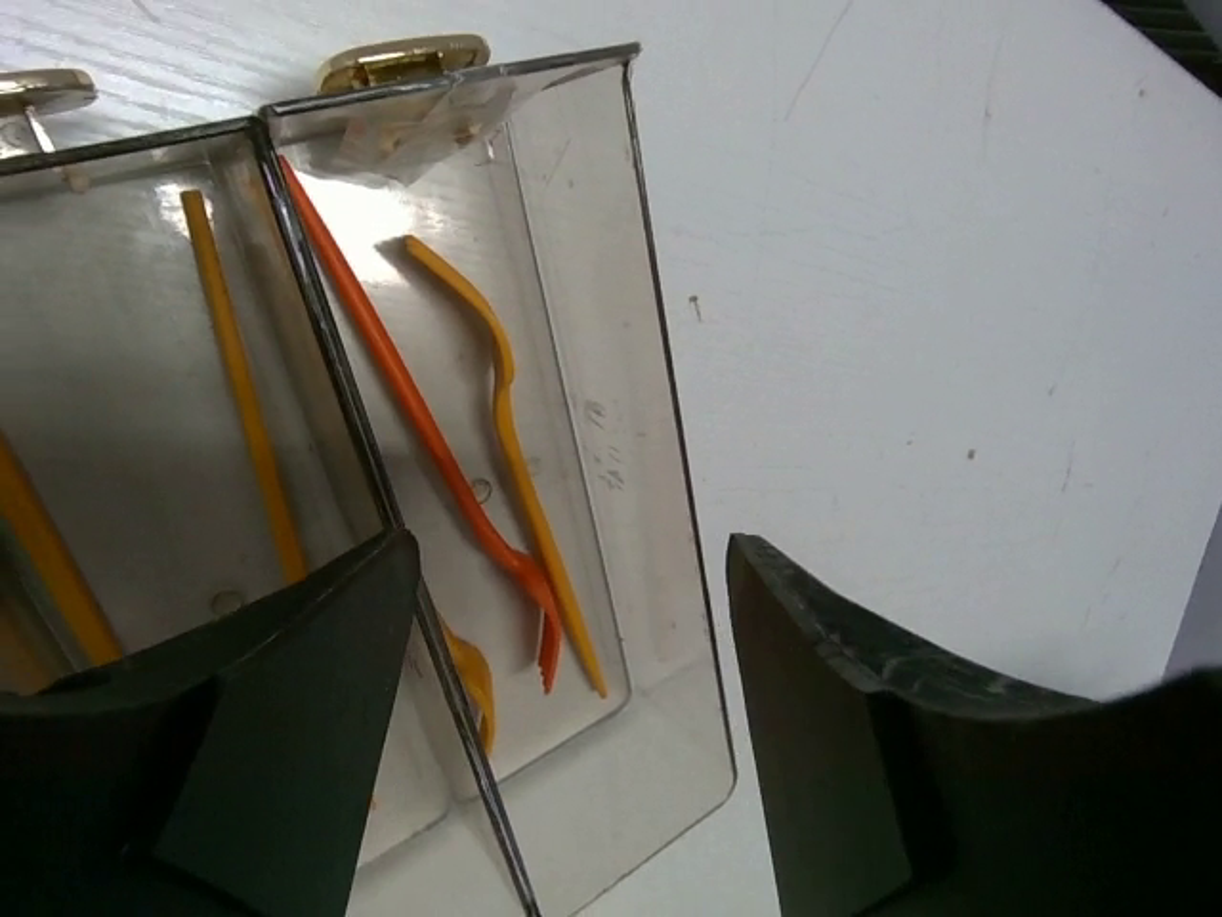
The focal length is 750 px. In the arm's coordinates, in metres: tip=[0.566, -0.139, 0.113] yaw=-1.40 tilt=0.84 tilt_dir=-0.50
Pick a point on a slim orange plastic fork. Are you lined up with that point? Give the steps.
Slim orange plastic fork: at (516, 562)
Going straight down, the gripper lands at: (408, 458)
Gap right in the picture ~ 0.031 m
Gap up in the picture ~ -0.038 m
Picture right, in the arm's axes = (cos(yaw), sin(yaw)) = (cos(-1.40), sin(-1.40)) = (0.170, -0.985)
Picture up, in the arm's axes = (-sin(yaw), cos(yaw)) = (0.985, 0.170)
Move = gap right * picture right + gap up * picture up = 0.031 * (0.170, -0.985) + (-0.038) * (0.985, 0.170) = (-0.032, -0.037) m
Target = tip + move = (0.566, -0.139) + (-0.032, -0.037) = (0.534, -0.176) m
Distance to move = sqrt((-0.032)**2 + (-0.037)**2) = 0.049 m
Lined up (within 0.02 m)? 0.049 >= 0.02, so no
